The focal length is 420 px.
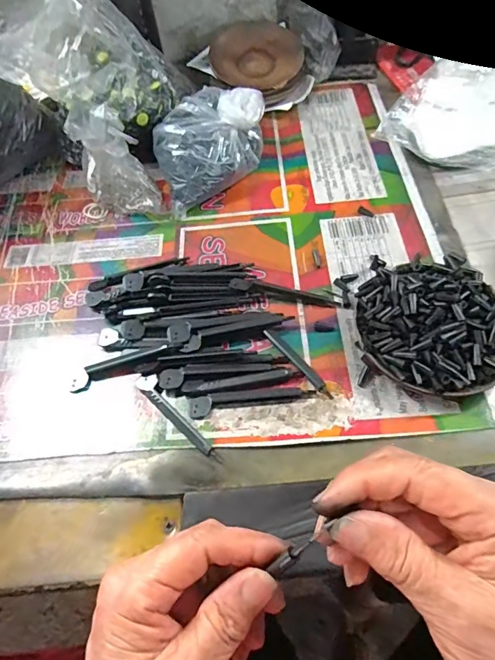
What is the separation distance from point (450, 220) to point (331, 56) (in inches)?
11.83

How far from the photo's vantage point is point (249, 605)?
0.604ft

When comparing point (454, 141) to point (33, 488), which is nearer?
point (33, 488)

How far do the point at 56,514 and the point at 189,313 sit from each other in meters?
0.170

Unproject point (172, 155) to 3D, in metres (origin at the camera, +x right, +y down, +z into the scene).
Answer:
(-0.075, -0.176, 0.426)

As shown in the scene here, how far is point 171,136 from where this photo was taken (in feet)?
1.425

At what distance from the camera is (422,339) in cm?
30.1

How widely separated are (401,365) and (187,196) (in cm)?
26.3

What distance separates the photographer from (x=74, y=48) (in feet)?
1.293

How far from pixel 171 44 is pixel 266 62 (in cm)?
14.7

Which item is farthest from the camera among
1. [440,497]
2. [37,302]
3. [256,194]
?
[256,194]

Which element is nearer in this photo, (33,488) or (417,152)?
(33,488)

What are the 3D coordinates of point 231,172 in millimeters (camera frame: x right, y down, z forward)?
(-17, -159, 429)

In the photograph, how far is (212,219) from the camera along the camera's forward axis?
430mm

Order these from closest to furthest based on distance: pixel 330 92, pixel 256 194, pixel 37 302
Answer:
pixel 37 302
pixel 256 194
pixel 330 92

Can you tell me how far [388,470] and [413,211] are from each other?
1.022 feet

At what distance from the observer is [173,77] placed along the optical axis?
0.487 metres

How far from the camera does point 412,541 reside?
0.540 ft

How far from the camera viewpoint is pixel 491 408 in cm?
29.6

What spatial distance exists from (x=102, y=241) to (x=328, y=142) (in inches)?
10.87

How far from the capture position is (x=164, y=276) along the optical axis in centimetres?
36.5

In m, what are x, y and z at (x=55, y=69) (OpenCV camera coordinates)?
(-0.178, -0.242, 0.393)

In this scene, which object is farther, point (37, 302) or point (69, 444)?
point (37, 302)
